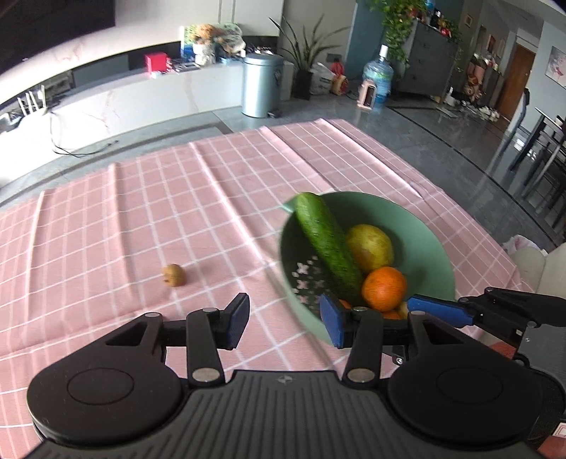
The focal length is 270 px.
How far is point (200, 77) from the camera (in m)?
1.346
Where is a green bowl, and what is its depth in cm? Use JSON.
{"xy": [425, 229], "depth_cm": 29.0}
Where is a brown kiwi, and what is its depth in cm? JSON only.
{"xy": [174, 274], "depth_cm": 27.6}
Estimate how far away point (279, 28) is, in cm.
154.2
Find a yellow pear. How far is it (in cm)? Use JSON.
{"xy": [369, 247], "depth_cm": 28.9}
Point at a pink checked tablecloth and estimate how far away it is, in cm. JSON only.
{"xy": [142, 197], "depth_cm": 38.1}
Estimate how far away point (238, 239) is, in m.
0.347
